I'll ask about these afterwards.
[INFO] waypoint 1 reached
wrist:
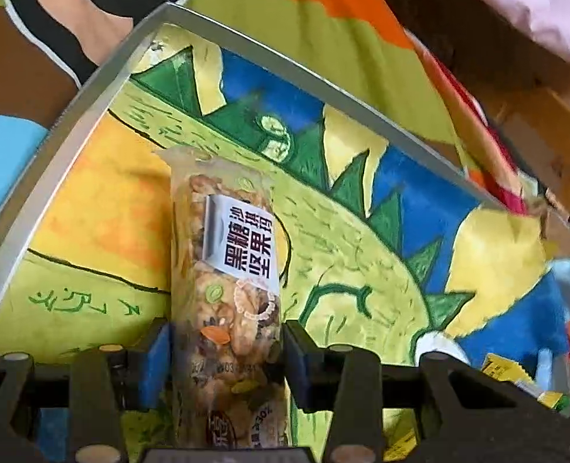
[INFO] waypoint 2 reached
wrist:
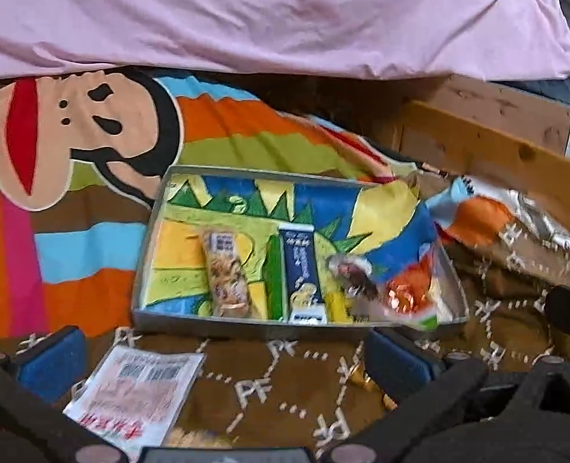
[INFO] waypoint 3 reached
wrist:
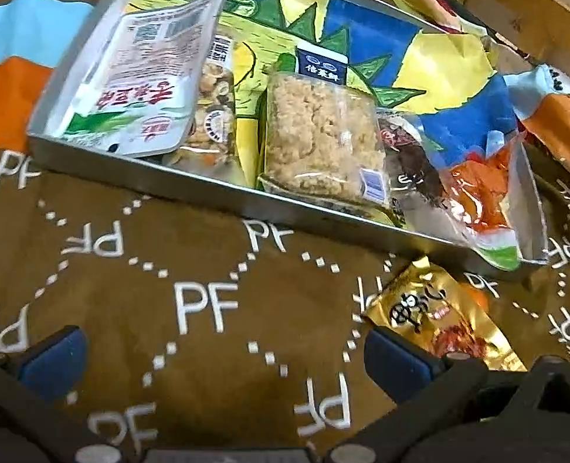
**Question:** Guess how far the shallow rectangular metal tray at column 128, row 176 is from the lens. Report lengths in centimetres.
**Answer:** 22.9 centimeters

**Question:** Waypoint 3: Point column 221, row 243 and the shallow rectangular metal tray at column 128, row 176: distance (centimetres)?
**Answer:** 6.4 centimeters

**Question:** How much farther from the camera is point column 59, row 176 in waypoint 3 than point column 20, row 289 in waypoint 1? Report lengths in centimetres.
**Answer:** 8.9 centimeters

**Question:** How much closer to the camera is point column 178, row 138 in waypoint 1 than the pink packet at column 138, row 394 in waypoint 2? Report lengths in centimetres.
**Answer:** 10.3 centimeters

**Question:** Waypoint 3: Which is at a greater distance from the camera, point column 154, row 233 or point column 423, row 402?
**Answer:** point column 154, row 233

